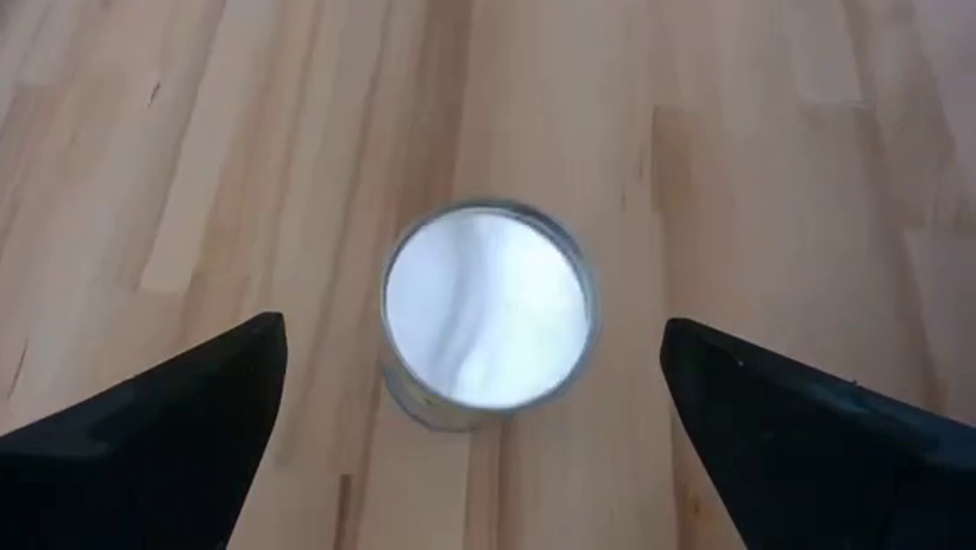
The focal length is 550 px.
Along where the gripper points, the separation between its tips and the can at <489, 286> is 2.4 inches.
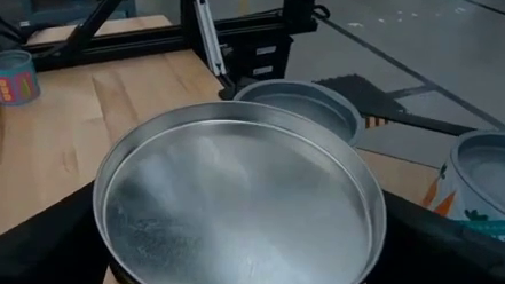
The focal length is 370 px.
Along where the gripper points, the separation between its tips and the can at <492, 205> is 1.2 inches.
